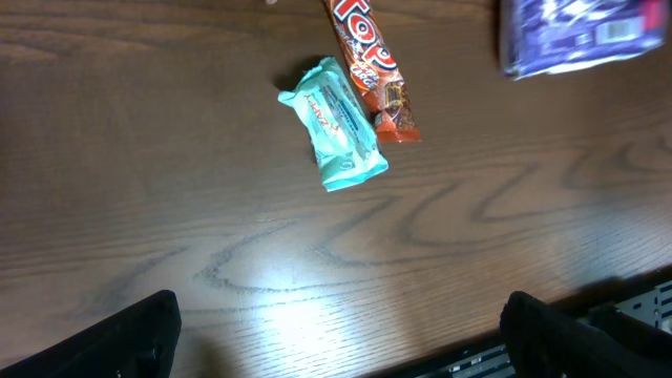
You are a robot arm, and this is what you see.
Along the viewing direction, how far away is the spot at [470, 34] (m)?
0.382 meters from the camera.
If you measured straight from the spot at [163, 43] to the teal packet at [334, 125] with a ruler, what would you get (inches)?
Straight line: 6.7 inches.
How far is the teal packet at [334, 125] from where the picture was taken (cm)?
Its depth is about 30.6 centimeters.
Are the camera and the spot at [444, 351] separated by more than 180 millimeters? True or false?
True.
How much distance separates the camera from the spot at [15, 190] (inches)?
Maybe 11.3 inches.
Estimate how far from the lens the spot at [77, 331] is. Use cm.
I'd estimate 31.0 centimeters.
